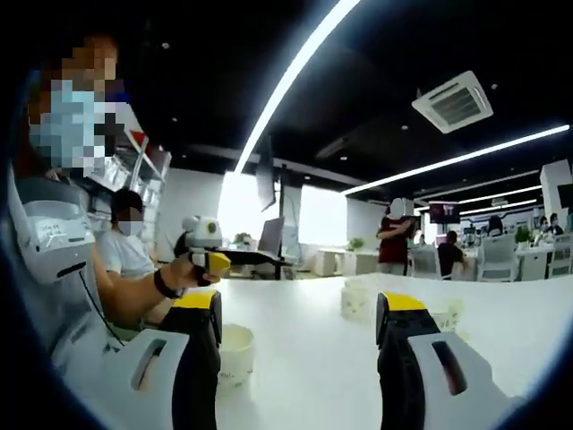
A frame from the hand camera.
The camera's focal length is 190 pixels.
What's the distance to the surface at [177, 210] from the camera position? 4301 mm
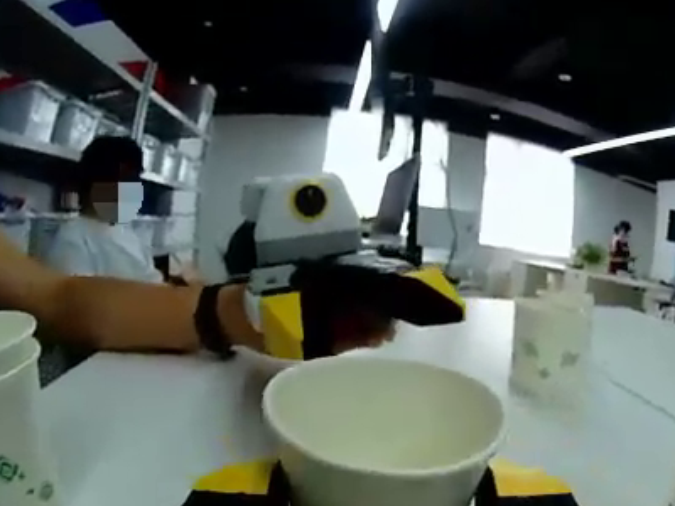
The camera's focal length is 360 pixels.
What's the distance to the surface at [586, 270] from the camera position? 3410 mm
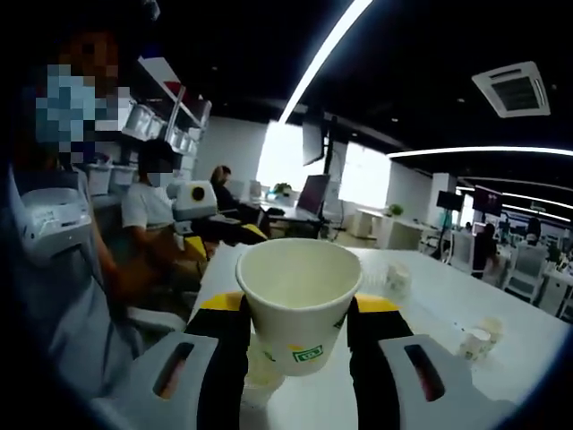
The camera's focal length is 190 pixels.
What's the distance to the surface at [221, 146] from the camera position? 4575 mm
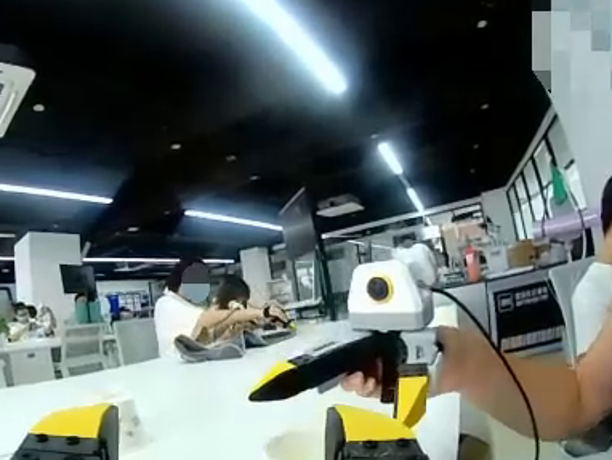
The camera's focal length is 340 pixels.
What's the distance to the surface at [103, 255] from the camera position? 5245 mm
